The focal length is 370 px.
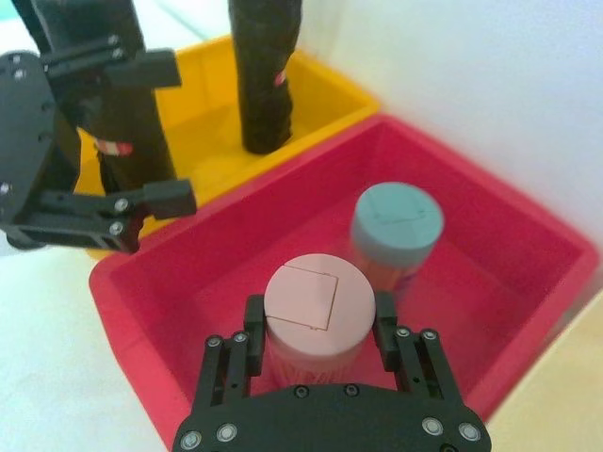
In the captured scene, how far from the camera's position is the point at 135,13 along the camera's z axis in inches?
7.92

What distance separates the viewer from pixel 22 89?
0.159m

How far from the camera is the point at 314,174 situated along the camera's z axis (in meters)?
0.263

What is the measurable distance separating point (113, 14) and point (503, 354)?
26.0cm

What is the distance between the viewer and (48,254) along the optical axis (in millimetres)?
271

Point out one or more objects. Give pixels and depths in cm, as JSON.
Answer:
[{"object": "roll", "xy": [267, 68], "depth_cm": 27.8}, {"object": "pink-lidded jar", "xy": [313, 306], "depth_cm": 14.4}]

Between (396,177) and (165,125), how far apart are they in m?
0.223

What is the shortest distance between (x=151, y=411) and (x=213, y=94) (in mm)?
293

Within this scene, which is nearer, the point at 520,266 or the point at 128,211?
the point at 128,211

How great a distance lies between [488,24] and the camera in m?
0.232

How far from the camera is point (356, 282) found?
151mm

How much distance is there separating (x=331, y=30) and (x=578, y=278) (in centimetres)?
26.6

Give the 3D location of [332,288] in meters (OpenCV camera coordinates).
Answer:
(0.012, 0.025, 0.148)

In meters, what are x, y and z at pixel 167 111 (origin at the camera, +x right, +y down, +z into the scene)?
(-0.127, -0.107, 0.345)

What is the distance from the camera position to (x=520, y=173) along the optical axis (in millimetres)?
258

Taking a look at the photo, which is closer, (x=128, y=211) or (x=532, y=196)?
(x=128, y=211)

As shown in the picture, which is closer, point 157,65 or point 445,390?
point 445,390

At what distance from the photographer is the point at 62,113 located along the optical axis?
6.61 inches
